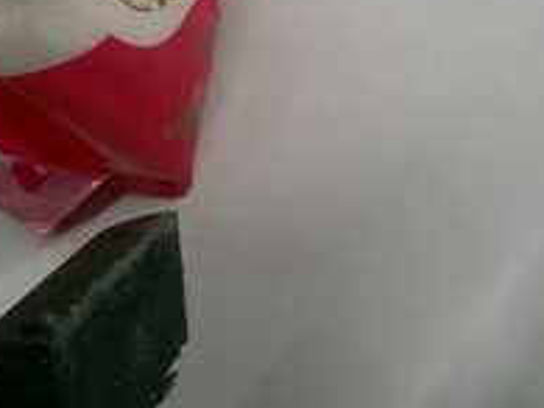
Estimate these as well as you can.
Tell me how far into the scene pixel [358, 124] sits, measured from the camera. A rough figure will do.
roughly 6 inches

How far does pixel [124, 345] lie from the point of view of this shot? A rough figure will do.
roughly 3 inches

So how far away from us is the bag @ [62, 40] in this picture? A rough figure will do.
roughly 4 inches

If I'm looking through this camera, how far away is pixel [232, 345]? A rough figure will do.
roughly 5 inches

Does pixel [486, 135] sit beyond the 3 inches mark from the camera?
yes

